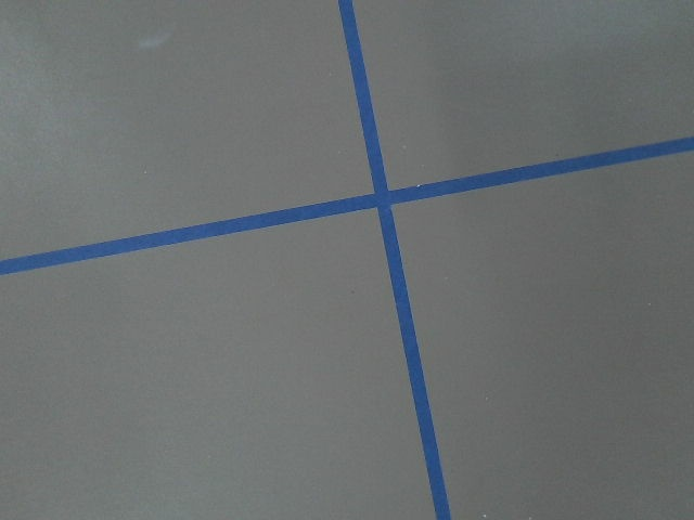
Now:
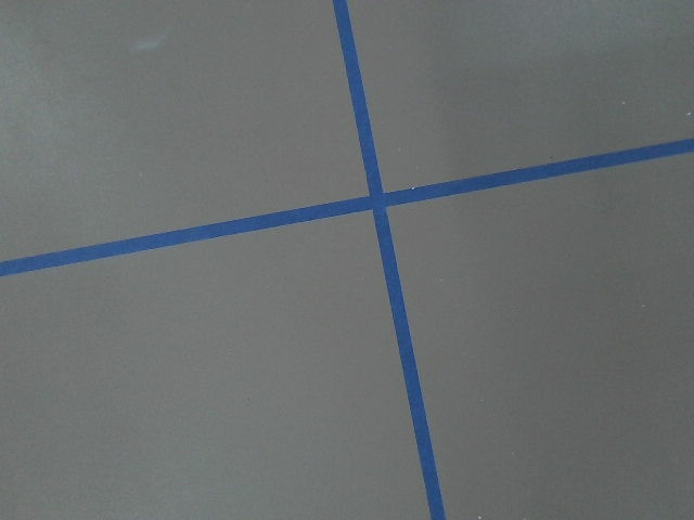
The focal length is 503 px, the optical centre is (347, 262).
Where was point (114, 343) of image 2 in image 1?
[119, 341]
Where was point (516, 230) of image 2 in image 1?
[522, 228]
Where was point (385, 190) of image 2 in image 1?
[390, 187]
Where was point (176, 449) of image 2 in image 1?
[180, 447]
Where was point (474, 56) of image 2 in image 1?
[479, 54]
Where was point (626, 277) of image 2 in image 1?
[632, 276]
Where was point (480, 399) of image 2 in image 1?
[486, 397]
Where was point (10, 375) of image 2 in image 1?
[15, 373]
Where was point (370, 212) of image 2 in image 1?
[375, 210]
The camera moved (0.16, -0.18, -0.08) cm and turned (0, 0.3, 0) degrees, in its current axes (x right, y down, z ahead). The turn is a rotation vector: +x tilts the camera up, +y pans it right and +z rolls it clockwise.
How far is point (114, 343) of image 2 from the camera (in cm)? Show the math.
In image 1: (119, 341)
Lens distortion: small
With the camera's turn undone = (119, 341) rotated by (0, -0.3, 0) degrees = (116, 341)
Disparity in x = 116 - 114 = 2 px, too small to triangulate
Depth ~ 35.2 cm
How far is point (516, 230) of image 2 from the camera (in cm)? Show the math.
In image 1: (522, 228)
Lens distortion: small
With the camera's turn undone = (522, 228) rotated by (0, -0.3, 0) degrees = (519, 228)
Disparity in x = 519 - 516 = 3 px, too small to triangulate
Depth ~ 36.2 cm
